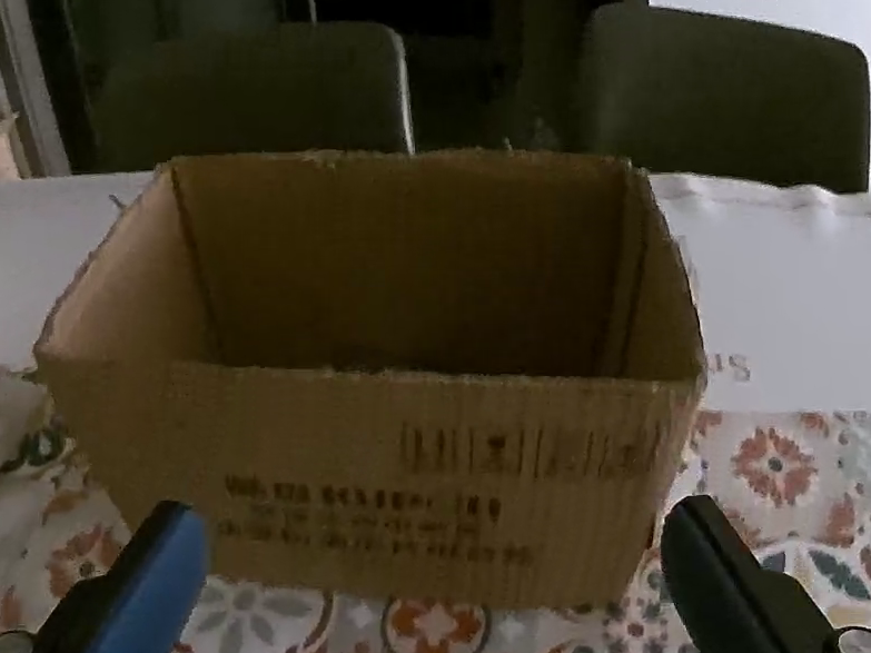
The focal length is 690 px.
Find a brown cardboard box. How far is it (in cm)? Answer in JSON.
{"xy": [429, 413], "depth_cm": 20.5}
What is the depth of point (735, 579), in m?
0.086
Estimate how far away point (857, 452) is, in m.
0.345
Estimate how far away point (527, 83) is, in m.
1.594
